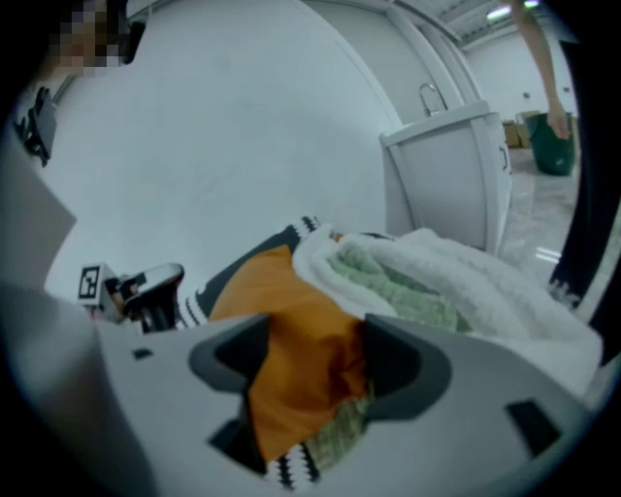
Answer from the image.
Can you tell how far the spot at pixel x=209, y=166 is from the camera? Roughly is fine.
451 millimetres.
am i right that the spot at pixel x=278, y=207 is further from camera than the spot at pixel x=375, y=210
No.
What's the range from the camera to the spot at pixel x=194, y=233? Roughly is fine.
486 millimetres.
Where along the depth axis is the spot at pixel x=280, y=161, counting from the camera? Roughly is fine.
525 millimetres.
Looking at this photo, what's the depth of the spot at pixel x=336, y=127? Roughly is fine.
550 millimetres.
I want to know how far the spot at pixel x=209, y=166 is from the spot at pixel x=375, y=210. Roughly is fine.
754 millimetres.
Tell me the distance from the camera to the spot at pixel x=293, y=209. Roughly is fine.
580 millimetres.
